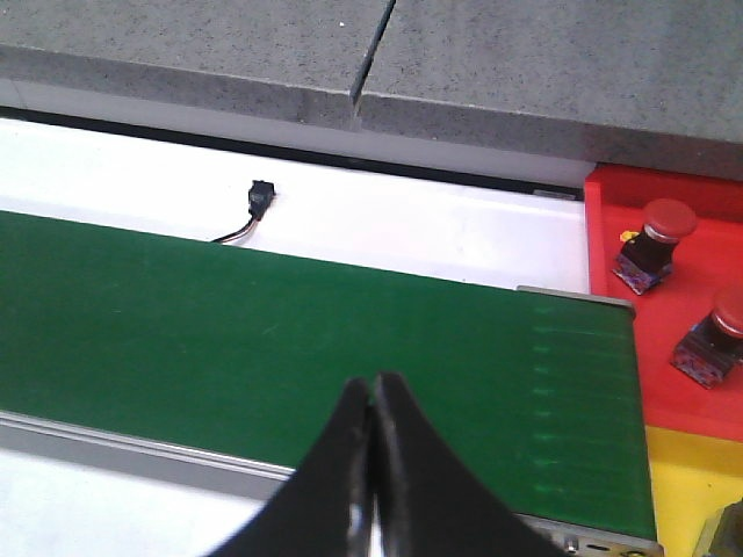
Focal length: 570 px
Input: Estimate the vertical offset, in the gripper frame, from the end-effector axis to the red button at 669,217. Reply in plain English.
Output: Go 4.6 cm down.
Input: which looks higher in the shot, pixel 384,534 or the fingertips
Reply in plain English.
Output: In the shot, the fingertips appear higher than pixel 384,534.
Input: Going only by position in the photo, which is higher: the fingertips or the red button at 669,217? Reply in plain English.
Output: The red button at 669,217 is higher in the photo.
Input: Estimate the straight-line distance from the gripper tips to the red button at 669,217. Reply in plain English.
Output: That's about 38.9 cm.
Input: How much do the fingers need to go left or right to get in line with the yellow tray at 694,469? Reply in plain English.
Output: It comes to 21.3 cm right.
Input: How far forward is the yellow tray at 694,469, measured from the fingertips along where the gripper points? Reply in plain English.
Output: It's 21.5 cm.
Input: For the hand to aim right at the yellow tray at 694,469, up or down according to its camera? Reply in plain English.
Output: Down.
